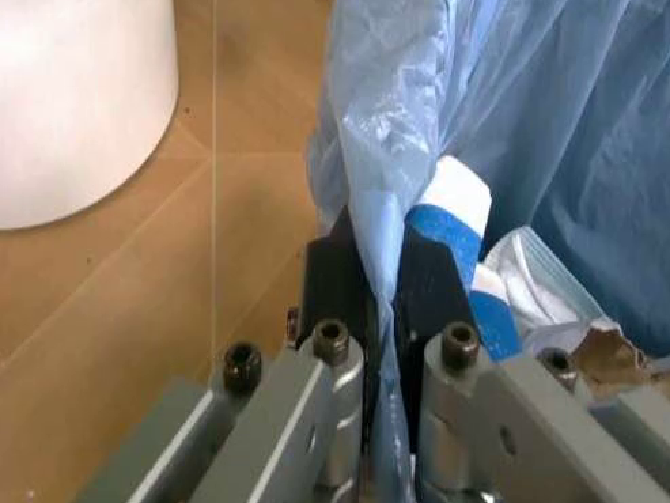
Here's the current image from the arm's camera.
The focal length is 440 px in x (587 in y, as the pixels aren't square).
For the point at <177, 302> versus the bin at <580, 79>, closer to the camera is the bin at <580, 79>.
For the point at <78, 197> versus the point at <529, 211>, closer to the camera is the point at <529, 211>.
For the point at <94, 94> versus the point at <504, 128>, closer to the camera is the point at <504, 128>.
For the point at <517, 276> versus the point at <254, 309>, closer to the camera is the point at <517, 276>.
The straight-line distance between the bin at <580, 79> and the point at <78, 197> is 471 millimeters.
